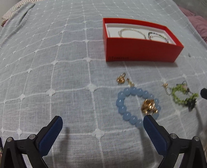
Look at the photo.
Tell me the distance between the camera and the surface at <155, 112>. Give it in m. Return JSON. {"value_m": 0.128}
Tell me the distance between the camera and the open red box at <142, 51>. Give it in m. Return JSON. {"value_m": 0.162}
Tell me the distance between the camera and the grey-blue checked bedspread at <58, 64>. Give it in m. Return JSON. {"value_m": 0.172}
